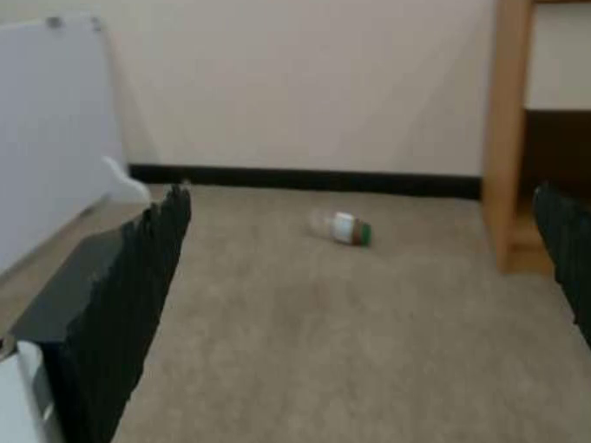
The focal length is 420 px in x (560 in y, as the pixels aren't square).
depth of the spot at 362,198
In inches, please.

47.7 inches.

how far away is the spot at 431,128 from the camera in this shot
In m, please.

1.131 meters.

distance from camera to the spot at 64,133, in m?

1.178 meters.

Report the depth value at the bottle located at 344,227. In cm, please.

101.2 centimeters.

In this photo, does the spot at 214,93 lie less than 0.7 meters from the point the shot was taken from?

No.

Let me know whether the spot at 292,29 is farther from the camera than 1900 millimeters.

No.

